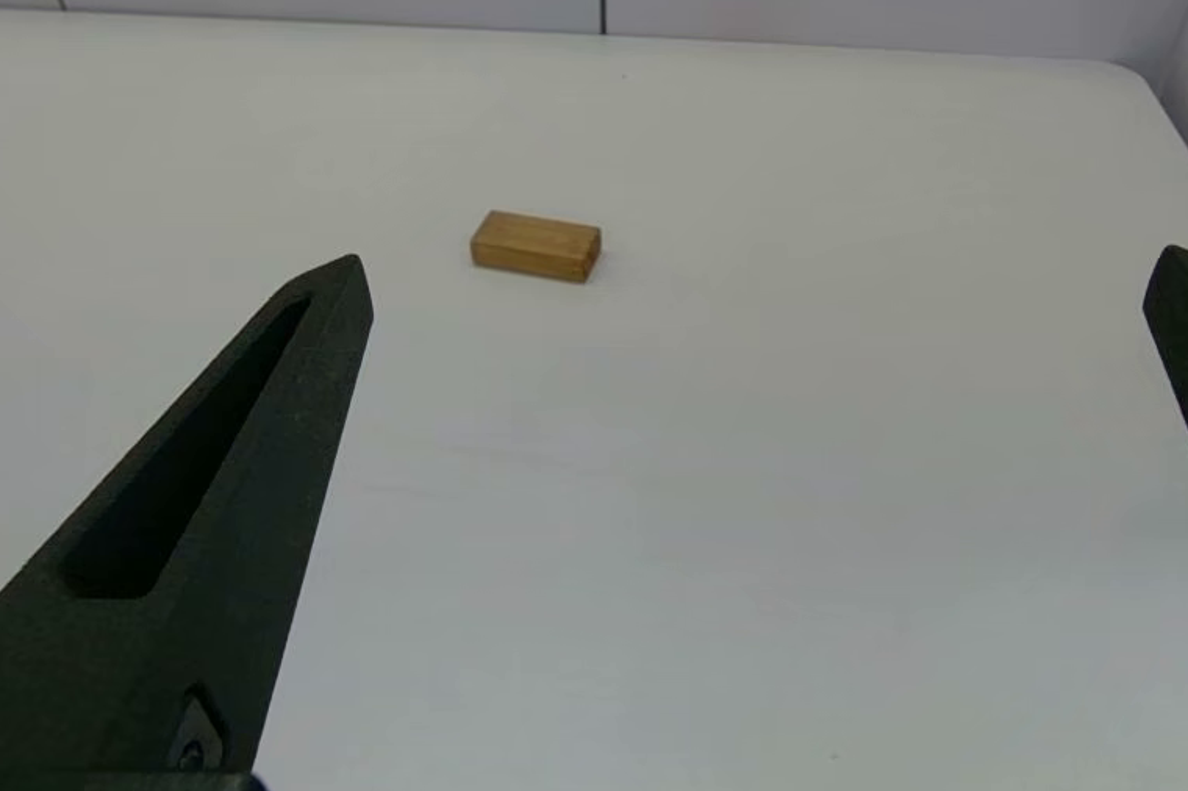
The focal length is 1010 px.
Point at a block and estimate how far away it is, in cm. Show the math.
Pixel: (524, 244)
Edge pixels: (473, 235), (597, 256)
Apparent size = sqrt((597 - 473)^2 + (256 - 235)^2) = 126 px
Actual size: about 6.2 cm
Depth = focal length * actual size / apparent size = 1010 * 6.2 / 126 = 49.7 cm
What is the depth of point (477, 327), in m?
0.46
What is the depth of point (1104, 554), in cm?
36.7
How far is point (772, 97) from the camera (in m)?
0.63
